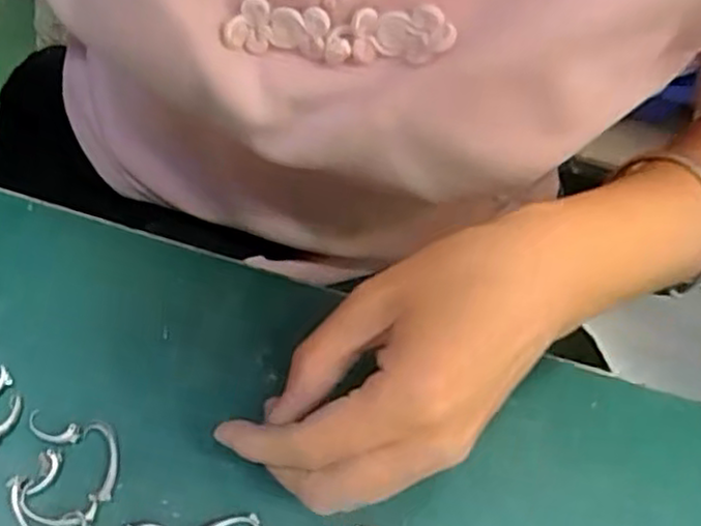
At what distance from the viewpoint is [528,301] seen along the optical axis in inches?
9.81

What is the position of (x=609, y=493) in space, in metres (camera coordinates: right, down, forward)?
(0.099, 0.092, 0.292)

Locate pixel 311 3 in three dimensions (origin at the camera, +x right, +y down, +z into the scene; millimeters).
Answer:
(-15, -82, 243)

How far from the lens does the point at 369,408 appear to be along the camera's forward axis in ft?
0.711

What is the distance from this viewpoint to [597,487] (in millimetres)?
292

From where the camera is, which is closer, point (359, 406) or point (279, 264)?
point (359, 406)

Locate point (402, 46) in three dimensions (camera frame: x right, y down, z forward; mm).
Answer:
(14, -68, 247)

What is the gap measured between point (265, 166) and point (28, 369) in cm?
14.4

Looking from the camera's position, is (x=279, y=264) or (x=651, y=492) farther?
(x=279, y=264)

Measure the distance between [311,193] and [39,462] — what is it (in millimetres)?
177

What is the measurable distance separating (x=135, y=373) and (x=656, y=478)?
0.697 feet

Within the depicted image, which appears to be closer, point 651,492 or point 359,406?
point 359,406

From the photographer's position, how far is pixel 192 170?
36.5 cm

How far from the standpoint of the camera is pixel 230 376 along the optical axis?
0.960ft

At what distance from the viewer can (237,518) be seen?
0.869ft

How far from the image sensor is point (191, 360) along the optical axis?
0.958 ft

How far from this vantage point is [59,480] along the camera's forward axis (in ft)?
0.855

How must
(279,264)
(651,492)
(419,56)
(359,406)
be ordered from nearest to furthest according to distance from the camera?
(359,406) < (419,56) < (651,492) < (279,264)

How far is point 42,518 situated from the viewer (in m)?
0.254

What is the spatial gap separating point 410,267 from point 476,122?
0.167 ft

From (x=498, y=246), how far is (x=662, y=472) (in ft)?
0.411

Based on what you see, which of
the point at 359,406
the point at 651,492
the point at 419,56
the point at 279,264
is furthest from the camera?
the point at 279,264

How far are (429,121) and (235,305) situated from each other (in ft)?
0.370
